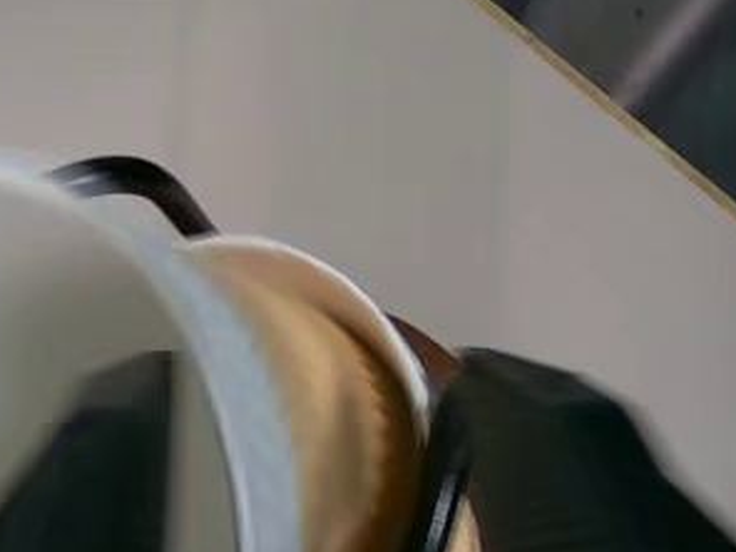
Operator: How far away does the spot at pixel (x=190, y=43) sit from the point where this was shot (mm)?
Robot: 289 mm.
Operator: Is the spot at pixel (x=212, y=376) or is the spot at pixel (x=535, y=165) the farther one from the camera?
Robot: The spot at pixel (x=535, y=165).
Operator: Looking from the camera, how much further away is the spot at pixel (x=620, y=6) than the spot at pixel (x=632, y=142) (mm)?
Robot: 238 mm.
Operator: I'm trying to tell which is farther from the camera, the spot at pixel (x=647, y=11) or the spot at pixel (x=394, y=18).
Robot: The spot at pixel (x=647, y=11).
Operator: Please determine how far apart the spot at pixel (x=647, y=11) and the spot at pixel (x=190, y=43) are. (in mm)
Robot: 286 mm.
Operator: In three-dimensional space, how far apart are the spot at pixel (x=535, y=165) and the spot at pixel (x=632, y=142) (mm)?
Robot: 25 mm.
